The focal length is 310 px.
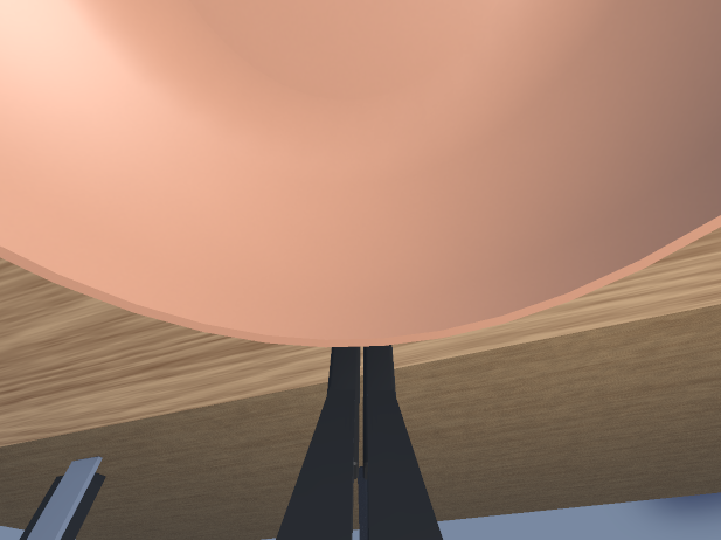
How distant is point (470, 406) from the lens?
1.655 metres

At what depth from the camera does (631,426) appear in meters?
1.907

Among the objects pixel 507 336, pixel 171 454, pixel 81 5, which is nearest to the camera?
pixel 81 5

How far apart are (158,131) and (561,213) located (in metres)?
0.088

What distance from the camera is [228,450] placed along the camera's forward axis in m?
1.939

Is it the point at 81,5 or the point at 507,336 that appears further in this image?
the point at 507,336

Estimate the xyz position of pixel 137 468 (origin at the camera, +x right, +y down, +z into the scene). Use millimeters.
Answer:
(-1510, 1338, 2086)

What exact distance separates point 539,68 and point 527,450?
263.8cm

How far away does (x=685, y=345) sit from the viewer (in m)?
1.352

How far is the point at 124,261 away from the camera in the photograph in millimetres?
63

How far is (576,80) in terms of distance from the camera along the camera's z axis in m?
0.064

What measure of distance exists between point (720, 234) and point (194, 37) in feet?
0.532

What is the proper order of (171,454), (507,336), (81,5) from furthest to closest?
(171,454) → (507,336) → (81,5)

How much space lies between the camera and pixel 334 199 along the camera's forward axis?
3.09 inches

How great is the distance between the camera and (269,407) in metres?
1.582

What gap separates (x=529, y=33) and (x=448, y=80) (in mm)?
17

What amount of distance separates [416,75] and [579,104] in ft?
0.110

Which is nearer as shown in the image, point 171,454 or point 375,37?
point 375,37

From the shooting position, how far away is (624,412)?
5.813ft

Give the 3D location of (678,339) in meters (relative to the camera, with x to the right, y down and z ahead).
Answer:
(1.312, 0.288, 1.321)

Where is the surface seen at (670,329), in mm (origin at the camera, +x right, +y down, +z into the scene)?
(1229, 236, 1270)

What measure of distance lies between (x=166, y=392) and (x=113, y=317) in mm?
59

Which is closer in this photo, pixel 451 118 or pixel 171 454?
pixel 451 118
